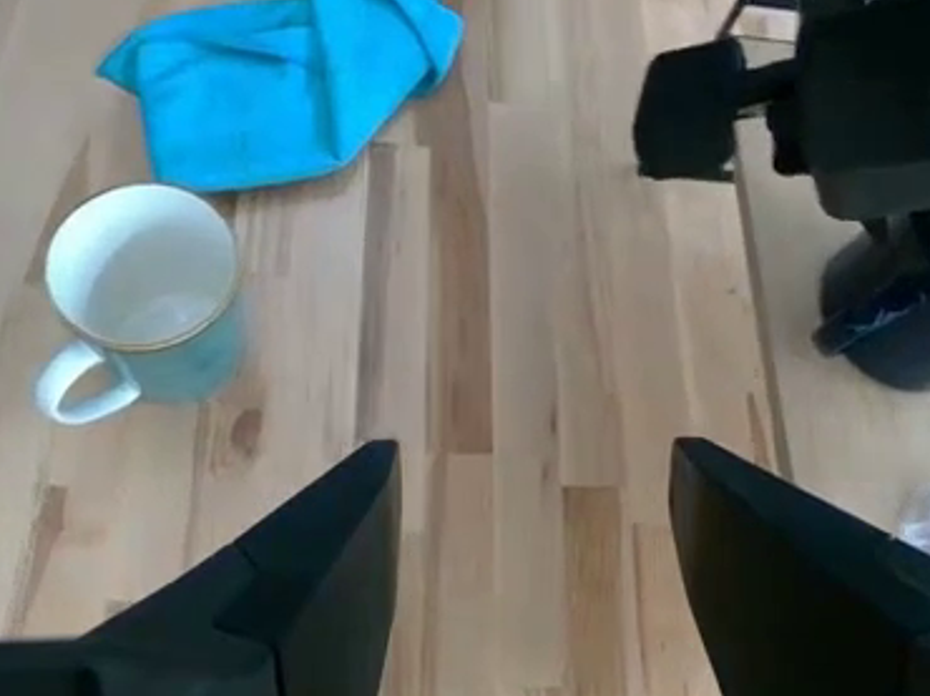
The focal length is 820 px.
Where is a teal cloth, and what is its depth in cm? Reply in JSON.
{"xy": [270, 79], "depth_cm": 58.7}
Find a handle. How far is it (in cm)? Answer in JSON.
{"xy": [81, 358], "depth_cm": 40.5}
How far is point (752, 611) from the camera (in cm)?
8.1
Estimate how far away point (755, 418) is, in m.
0.567
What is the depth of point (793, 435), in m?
0.397
